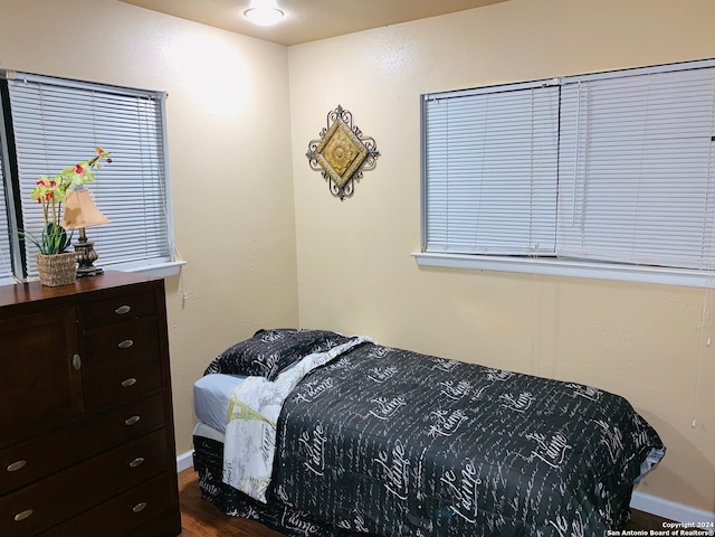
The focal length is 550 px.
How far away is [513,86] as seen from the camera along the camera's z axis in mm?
2811

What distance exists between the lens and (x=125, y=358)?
2258 millimetres

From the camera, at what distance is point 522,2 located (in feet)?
8.86

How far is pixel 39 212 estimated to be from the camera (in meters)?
2.45

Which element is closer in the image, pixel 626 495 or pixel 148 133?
pixel 626 495

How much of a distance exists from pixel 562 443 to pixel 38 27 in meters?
2.76

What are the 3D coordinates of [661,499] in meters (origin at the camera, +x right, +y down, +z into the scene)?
(1.46, 1.10, 2.61)

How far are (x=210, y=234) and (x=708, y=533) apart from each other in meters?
2.91

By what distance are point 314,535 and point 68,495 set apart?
1.01 meters

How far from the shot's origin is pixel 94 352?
2137 millimetres

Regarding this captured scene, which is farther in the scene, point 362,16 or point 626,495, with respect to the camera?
point 362,16

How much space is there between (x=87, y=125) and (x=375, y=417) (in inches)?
75.4

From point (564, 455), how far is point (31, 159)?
8.23ft

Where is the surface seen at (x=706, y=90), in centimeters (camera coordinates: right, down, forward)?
(149, -76, 233)

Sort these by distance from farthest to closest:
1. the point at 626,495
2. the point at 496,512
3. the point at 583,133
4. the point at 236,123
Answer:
the point at 236,123, the point at 583,133, the point at 626,495, the point at 496,512

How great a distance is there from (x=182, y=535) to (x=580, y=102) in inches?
109

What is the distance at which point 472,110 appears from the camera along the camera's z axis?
117 inches

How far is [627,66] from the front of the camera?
8.16 ft

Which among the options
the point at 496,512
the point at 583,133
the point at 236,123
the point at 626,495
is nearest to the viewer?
the point at 496,512

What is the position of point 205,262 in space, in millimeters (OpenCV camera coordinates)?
(-890, -36, 3188)

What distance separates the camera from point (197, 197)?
10.2 feet

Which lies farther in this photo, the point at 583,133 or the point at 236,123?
the point at 236,123

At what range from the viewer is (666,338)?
253 cm
